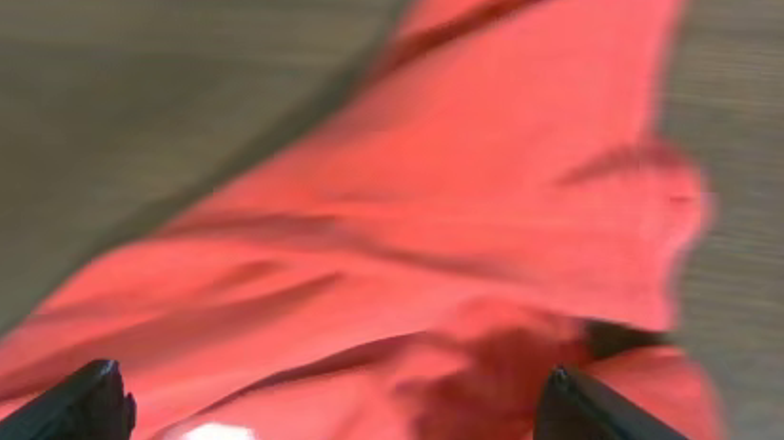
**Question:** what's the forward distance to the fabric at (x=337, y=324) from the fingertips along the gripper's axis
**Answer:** Around 0.152 m forward.

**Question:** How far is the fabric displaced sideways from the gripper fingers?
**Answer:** Maybe 0.003 m to the right.

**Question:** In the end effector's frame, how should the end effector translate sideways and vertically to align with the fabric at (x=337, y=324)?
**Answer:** It's 0.003 m to the right and 0.108 m down in the gripper's frame.

